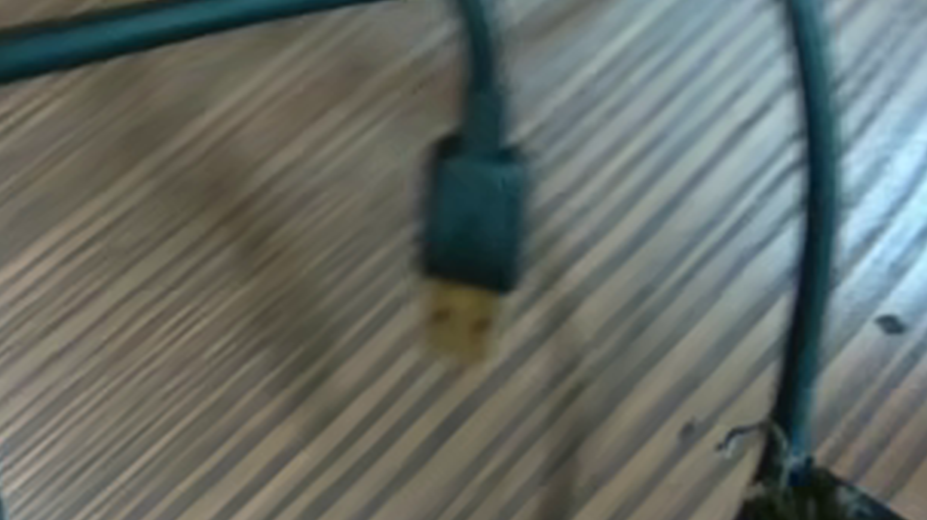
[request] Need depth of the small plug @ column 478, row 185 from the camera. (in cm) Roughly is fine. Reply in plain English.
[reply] From where the picture was taken, the small plug @ column 478, row 185 is about 17 cm away.
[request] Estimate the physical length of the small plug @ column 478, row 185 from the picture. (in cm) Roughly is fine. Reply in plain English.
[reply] The maximum extent of the small plug @ column 478, row 185 is roughly 4 cm.
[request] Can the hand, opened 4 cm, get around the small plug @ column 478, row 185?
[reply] yes
